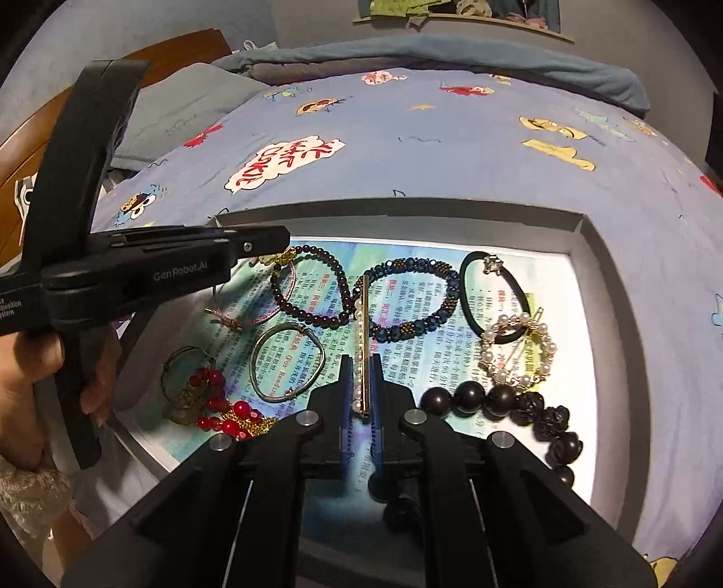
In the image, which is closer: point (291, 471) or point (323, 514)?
point (291, 471)

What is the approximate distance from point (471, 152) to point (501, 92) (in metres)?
0.447

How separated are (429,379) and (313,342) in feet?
0.220

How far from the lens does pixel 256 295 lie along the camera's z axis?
18.7cm

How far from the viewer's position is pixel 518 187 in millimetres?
211

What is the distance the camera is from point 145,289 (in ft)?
0.233

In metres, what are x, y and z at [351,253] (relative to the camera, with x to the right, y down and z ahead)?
(-0.004, -0.030, 0.190)

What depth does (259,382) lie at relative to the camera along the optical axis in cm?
14.4

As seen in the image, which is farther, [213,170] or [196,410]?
[213,170]

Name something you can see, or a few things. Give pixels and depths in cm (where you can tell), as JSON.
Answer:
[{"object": "upright pearl bar clip", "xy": [363, 344], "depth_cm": 14.1}, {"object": "blue bead bracelet", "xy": [414, 299]}, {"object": "grey tray", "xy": [601, 253]}, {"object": "dark purple bead bracelet", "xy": [312, 290]}]

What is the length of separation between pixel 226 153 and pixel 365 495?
1.729 ft

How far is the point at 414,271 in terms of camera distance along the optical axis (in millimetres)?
168

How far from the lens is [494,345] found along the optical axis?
12.7 centimetres

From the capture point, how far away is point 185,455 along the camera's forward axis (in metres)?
0.116

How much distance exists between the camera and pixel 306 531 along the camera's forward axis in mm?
87

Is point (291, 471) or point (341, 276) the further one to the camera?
point (341, 276)

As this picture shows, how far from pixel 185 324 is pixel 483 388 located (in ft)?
0.663

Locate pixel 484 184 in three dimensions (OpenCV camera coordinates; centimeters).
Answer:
(11.5, -10.2, 22.0)
